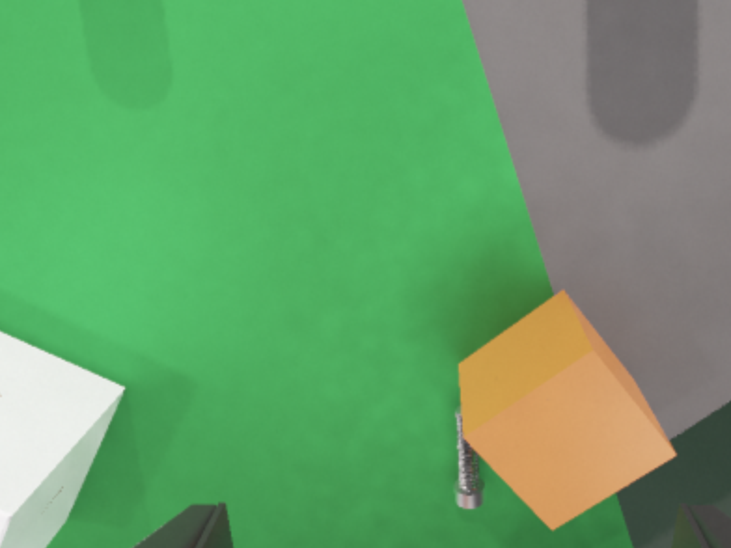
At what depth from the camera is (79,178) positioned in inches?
8.88

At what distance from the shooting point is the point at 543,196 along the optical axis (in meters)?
0.21

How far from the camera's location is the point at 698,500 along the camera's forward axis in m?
0.50

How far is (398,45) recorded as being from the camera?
0.20 meters

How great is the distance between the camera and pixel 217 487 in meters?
0.27

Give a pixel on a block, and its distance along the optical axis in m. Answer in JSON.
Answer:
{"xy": [558, 412], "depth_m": 0.183}

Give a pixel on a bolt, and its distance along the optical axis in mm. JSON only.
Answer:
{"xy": [467, 472], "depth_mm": 239}

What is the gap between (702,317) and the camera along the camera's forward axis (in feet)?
0.71
